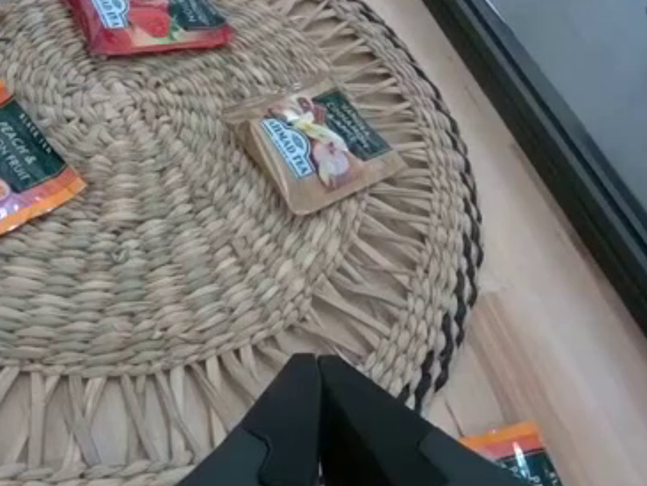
- the spot at pixel (71,472) distance to camera (cm): 17.1
- the spot at pixel (16,295) depth value (cm): 19.4
- depth reading for the spot at pixel (475,75) (cm): 37.0
- the spot at pixel (385,155) depth value (cm): 29.5
- line length the spot at pixel (16,295) to the spot at pixel (475,75) (cm): 29.3
- the spot at pixel (470,275) distance to camera (cm): 27.2
